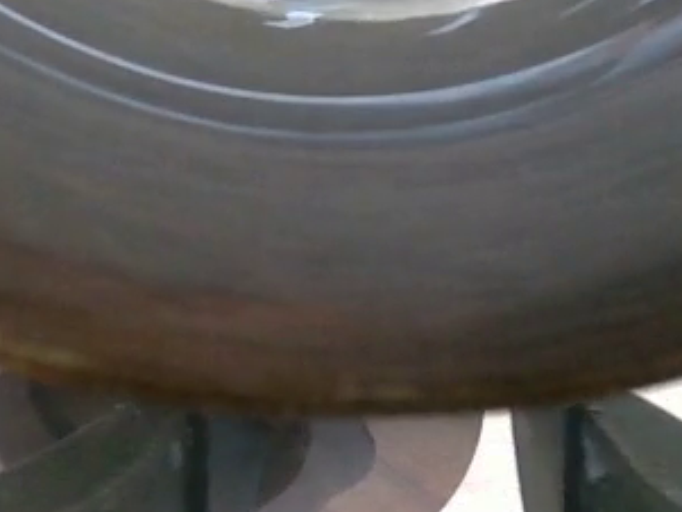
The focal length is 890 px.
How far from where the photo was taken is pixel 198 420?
0.100 metres

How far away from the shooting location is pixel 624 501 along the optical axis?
2.80 inches

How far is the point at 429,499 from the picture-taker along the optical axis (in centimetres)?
14.8

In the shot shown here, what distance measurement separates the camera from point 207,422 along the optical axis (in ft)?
0.335

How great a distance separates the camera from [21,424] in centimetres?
14.7
